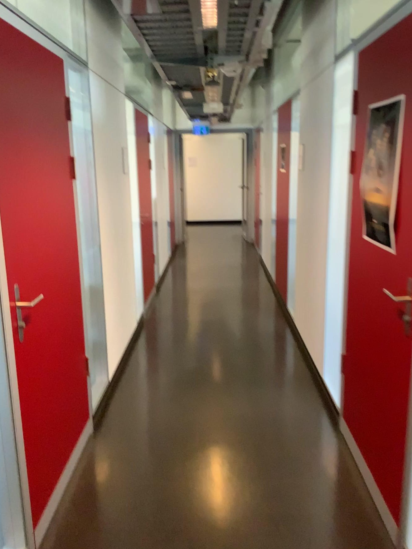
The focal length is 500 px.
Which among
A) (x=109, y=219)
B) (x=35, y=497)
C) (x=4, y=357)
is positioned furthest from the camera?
(x=109, y=219)

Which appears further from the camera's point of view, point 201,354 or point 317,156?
point 201,354

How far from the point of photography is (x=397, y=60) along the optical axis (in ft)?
6.21

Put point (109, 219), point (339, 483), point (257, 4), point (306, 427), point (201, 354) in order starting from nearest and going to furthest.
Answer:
1. point (339, 483)
2. point (257, 4)
3. point (306, 427)
4. point (109, 219)
5. point (201, 354)

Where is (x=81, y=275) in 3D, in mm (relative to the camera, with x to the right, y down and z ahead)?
(-770, 5, 3076)

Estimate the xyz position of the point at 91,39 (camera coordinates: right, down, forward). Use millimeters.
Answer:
(-764, -1568, 3278)

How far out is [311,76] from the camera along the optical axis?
361 cm

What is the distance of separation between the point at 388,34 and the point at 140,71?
132 inches

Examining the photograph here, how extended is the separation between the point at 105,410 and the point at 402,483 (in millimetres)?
1899

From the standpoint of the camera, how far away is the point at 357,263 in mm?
2404

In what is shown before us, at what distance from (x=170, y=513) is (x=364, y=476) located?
3.01 feet

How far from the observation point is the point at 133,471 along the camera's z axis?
8.42 feet

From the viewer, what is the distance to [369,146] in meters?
2.24

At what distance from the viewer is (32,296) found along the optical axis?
6.90 feet

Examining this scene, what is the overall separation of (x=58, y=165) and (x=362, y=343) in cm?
172

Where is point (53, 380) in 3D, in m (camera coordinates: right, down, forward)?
(-0.72, 0.50, 2.37)

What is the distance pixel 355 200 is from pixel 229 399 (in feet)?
5.40

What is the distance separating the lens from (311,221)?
386 cm

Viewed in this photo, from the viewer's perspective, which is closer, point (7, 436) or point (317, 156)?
point (7, 436)

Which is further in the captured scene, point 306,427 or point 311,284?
point 311,284

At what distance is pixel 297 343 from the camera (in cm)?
425

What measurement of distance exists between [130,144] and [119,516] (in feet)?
10.3

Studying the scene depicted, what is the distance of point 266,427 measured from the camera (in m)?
2.98
